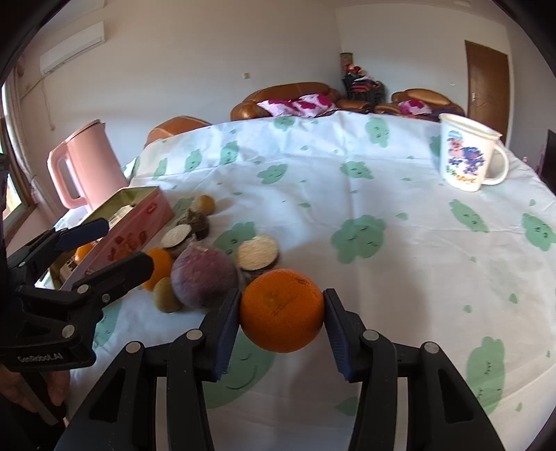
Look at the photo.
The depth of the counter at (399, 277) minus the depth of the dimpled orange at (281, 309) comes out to 1.9 in.
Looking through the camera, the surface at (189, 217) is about 8.5 in away.
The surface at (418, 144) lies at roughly 11.3 in from the camera.
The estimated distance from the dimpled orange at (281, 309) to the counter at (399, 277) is 4.0 in.
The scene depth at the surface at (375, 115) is 12.7 in.
